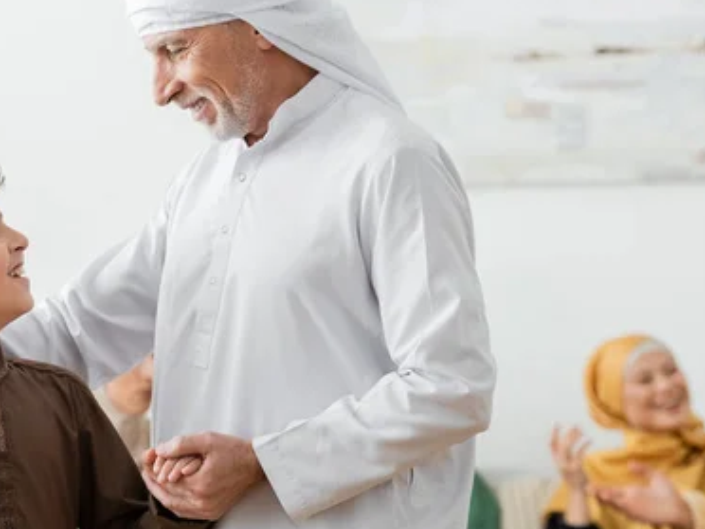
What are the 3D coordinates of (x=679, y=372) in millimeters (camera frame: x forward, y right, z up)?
(3842, 773, -256)

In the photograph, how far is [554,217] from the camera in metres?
4.20

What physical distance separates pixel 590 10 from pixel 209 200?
7.16 feet

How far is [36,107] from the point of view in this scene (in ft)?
14.9

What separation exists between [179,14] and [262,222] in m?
0.29

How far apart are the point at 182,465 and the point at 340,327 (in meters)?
0.28

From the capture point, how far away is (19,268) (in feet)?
6.99

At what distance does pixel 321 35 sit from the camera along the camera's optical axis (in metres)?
2.16

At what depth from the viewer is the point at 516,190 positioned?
4226 millimetres

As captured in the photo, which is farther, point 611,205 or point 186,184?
point 611,205

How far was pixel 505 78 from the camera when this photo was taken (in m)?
4.21

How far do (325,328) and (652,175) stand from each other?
2.26 m

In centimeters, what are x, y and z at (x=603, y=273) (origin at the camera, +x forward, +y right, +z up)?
(419, 65, -2)

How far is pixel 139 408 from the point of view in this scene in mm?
3759

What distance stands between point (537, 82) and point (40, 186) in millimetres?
1411

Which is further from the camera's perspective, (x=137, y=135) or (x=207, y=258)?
(x=137, y=135)

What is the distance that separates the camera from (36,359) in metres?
2.30

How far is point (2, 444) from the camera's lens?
79.5 inches

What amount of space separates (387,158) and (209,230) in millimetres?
286

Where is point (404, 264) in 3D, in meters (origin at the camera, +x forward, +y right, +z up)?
(1.99, 0.06, 0.00)

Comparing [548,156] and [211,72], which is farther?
[548,156]
